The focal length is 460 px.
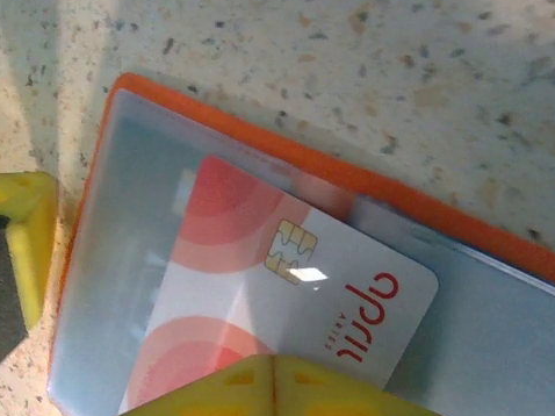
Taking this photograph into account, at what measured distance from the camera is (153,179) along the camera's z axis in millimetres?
113

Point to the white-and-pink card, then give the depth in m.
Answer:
[279,264], 0.097 m

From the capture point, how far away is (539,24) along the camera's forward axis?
0.08m

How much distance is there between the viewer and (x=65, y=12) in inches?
4.86

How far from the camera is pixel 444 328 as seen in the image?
0.08 m

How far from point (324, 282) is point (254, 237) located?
18mm

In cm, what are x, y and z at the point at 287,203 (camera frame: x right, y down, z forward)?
(0.2, -0.1, 9.6)

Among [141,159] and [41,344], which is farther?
[41,344]

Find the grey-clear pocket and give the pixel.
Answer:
(116,275)

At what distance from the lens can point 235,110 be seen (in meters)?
0.10

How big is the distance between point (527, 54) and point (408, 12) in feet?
0.07

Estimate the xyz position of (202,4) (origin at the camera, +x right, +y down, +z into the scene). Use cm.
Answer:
(-1.7, -4.7, 10.4)

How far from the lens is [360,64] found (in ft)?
0.29

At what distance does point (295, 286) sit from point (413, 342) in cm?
2.6

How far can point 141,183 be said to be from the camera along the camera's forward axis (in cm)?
11.5

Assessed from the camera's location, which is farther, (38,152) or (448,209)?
(38,152)

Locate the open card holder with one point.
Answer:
[499,241]

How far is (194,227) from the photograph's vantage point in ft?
0.35

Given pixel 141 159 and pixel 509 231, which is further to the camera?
pixel 141 159

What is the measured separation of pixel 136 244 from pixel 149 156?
2.3 centimetres
